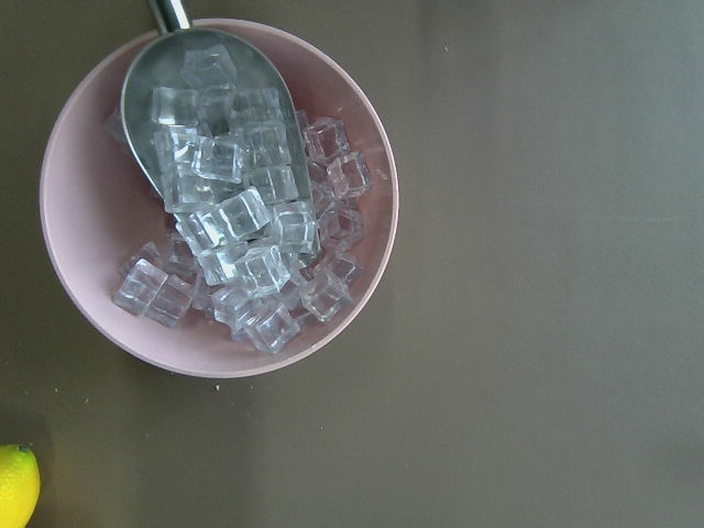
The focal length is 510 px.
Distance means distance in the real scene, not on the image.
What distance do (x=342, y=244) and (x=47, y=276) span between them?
227 mm

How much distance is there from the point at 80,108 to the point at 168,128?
0.049 m

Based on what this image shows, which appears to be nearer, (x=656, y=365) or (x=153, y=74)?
(x=153, y=74)

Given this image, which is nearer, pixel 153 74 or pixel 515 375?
pixel 153 74

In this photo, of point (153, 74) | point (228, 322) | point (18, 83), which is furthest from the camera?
point (18, 83)

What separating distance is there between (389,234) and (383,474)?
8.01 inches

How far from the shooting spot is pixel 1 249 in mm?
379

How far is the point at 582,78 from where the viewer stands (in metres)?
0.383

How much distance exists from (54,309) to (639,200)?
0.449m

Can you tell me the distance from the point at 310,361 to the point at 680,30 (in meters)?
0.376

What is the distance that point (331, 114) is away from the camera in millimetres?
328

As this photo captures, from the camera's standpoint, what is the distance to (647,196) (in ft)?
1.268

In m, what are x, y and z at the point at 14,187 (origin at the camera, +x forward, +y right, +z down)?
(0.378, -0.252, -0.056)

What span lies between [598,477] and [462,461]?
10.7 centimetres

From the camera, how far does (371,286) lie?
28.9cm

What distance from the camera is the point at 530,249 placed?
386 millimetres

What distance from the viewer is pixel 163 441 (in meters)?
0.385

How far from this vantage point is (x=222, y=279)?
0.976 ft

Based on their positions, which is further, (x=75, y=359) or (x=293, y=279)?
(x=75, y=359)

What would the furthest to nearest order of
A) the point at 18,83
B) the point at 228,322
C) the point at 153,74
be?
the point at 18,83 > the point at 228,322 > the point at 153,74

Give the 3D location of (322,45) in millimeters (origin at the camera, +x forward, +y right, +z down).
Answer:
(378, -23, -161)

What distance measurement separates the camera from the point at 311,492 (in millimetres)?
388

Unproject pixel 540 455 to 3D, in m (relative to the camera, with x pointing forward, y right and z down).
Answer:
(0.391, 0.144, 0.149)
